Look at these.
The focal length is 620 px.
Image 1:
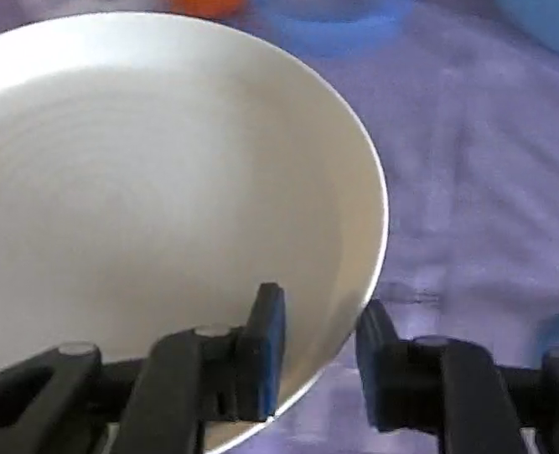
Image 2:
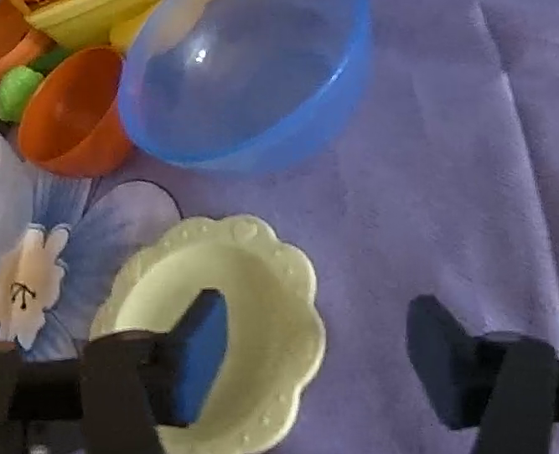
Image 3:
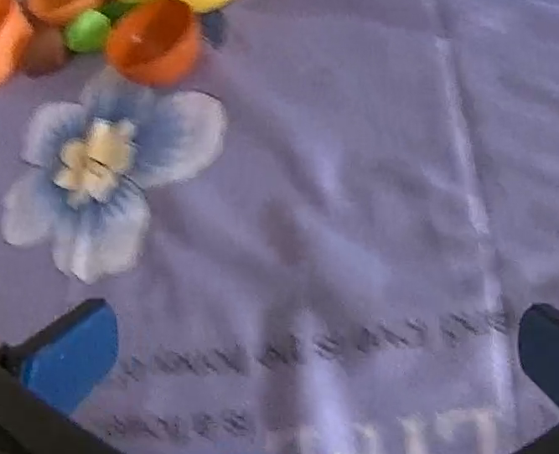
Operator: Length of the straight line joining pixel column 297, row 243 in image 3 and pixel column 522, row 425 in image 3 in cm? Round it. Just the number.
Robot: 14
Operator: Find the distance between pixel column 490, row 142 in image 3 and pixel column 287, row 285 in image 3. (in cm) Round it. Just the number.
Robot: 13
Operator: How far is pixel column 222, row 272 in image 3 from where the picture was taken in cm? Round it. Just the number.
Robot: 32
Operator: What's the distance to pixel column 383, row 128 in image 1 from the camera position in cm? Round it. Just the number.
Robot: 34
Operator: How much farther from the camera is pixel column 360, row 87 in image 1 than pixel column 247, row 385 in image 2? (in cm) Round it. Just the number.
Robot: 16
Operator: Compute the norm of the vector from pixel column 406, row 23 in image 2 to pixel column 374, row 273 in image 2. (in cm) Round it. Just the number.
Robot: 11
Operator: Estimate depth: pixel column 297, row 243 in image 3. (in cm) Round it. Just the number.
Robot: 31
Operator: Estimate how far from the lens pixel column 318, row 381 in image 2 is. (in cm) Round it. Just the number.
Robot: 19
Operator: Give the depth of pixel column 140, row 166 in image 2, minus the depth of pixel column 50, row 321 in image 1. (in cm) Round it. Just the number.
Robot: 11
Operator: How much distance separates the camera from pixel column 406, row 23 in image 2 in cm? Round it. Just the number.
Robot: 24
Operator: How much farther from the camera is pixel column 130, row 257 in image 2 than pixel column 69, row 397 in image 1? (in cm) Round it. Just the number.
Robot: 18
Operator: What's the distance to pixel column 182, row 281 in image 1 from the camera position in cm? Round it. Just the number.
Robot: 17
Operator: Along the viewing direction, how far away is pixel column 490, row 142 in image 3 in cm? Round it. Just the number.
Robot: 31
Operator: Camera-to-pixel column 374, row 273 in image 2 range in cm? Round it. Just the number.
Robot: 20
